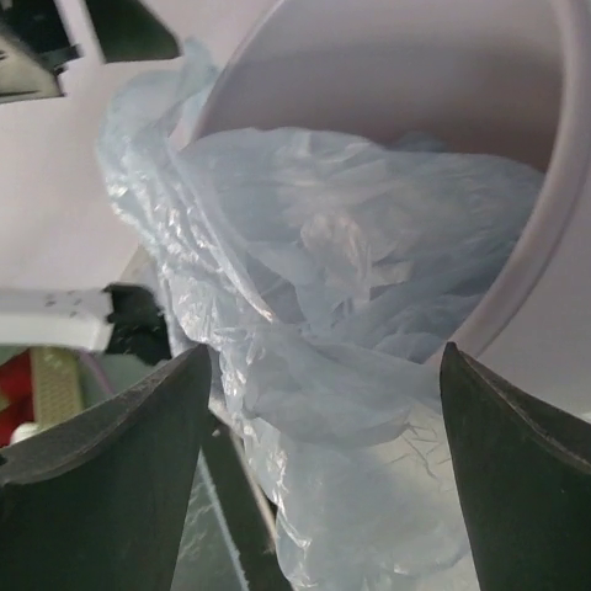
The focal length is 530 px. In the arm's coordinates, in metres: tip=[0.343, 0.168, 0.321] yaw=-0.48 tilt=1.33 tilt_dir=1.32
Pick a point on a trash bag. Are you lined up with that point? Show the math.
Trash bag: pixel (326, 239)
Going straight down, the gripper lands at: (370, 368)
Error right in the picture ≈ -0.035 m
Error up in the picture ≈ 0.061 m
Picture right, in the arm's axes = (cos(yaw), sin(yaw)) = (cos(-0.48), sin(-0.48)) = (0.887, -0.462)
Picture up, in the arm's axes = (-sin(yaw), cos(yaw)) = (0.462, 0.887)
Move = error right * picture right + error up * picture up = -0.035 * (0.887, -0.462) + 0.061 * (0.462, 0.887) = (-0.003, 0.070) m
New position = tip + move = (0.343, 0.168) + (-0.003, 0.070) = (0.340, 0.238) m
Distance to move = sqrt((-0.003)^2 + 0.070^2) = 0.070 m
Lined up (within 0.02 m)? 0.070 >= 0.02, so no
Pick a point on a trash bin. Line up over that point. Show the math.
Trash bin: pixel (468, 70)
Going straight down, the gripper lands at: (370, 368)
Error right in the picture ≈ -0.002 m
Error up in the picture ≈ 0.185 m
Picture right, in the arm's axes = (cos(yaw), sin(yaw)) = (cos(-0.48), sin(-0.48)) = (0.887, -0.462)
Picture up, in the arm's axes = (-sin(yaw), cos(yaw)) = (0.462, 0.887)
Move = error right * picture right + error up * picture up = -0.002 * (0.887, -0.462) + 0.185 * (0.462, 0.887) = (0.084, 0.165) m
New position = tip + move = (0.343, 0.168) + (0.084, 0.165) = (0.427, 0.333) m
Distance to move = sqrt(0.084^2 + 0.165^2) = 0.185 m
Already lined up (within 0.02 m)? 0.185 >= 0.02, so no
